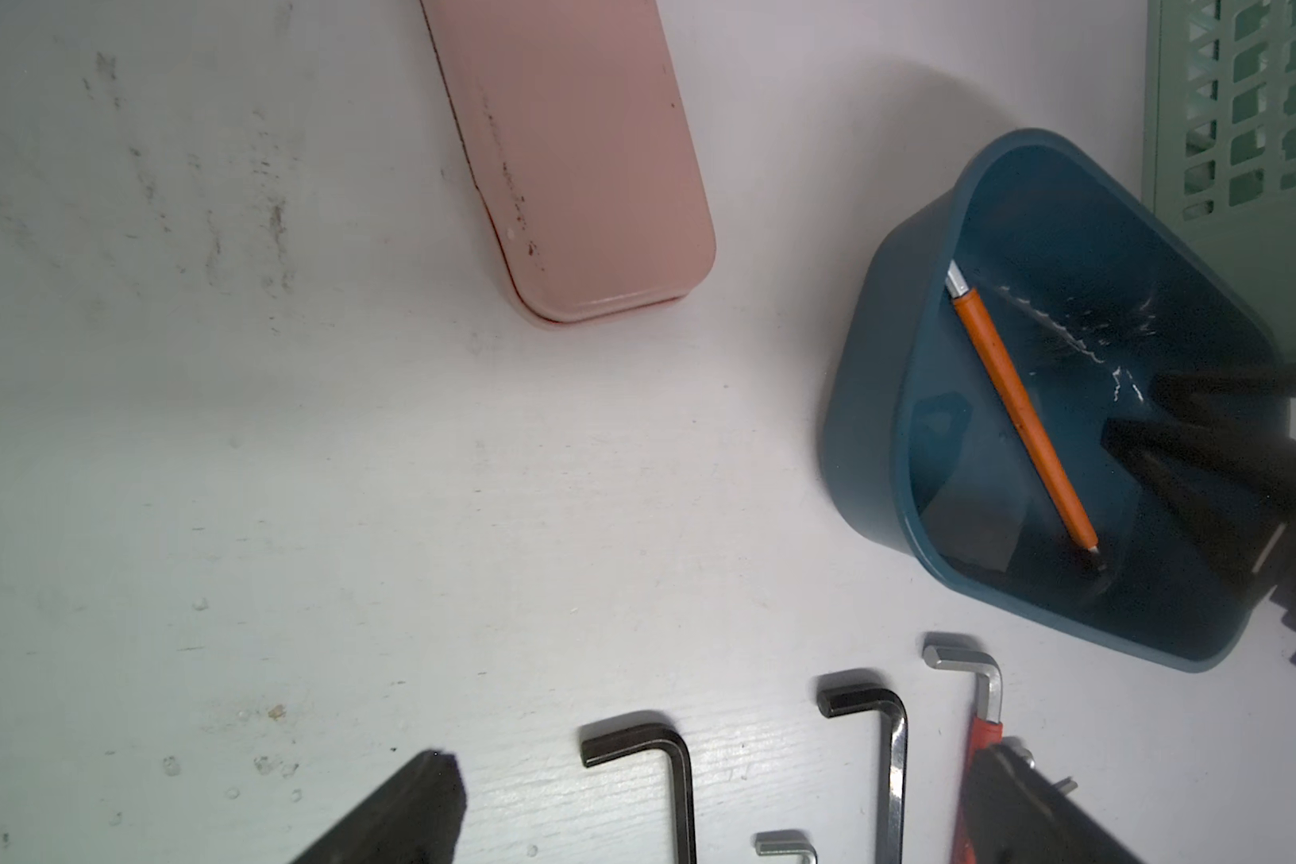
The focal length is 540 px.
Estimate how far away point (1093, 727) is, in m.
0.325
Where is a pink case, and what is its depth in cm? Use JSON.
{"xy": [559, 71], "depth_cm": 16.5}
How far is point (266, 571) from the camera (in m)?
0.164
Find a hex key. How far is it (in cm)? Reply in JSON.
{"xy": [649, 736], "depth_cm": 20.7}
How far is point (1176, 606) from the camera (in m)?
0.281
